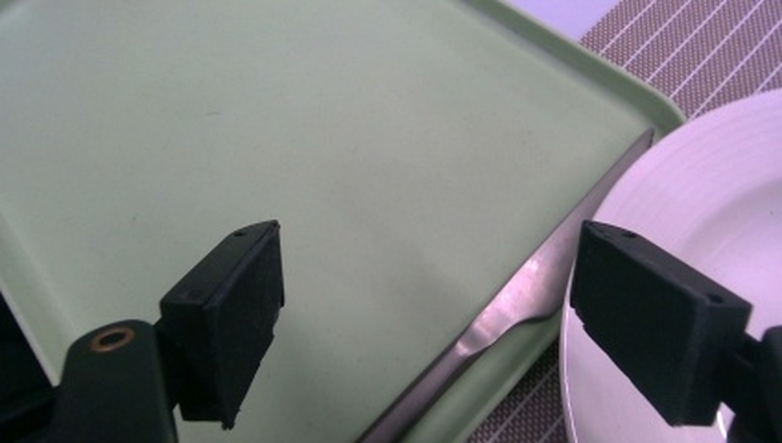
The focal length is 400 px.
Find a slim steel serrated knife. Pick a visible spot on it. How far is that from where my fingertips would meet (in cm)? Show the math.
Where the fingertips would meet: at (422, 244), depth ≈ 11.2 cm
Slim steel serrated knife: at (528, 299), depth ≈ 16.0 cm
Ahead = object depth − fingertip depth = 16.0 − 11.2 = 4.8 cm
Right of the fingertips ≈ 4.6 cm
Down from the fingertips ≈ 2.5 cm
Distance = √(ahead² + right² + down²) = √(4.8² + 4.6² + 2.5²) = 7.1 cm
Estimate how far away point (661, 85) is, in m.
0.188
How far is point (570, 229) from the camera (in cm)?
16.8
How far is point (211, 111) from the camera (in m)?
0.213
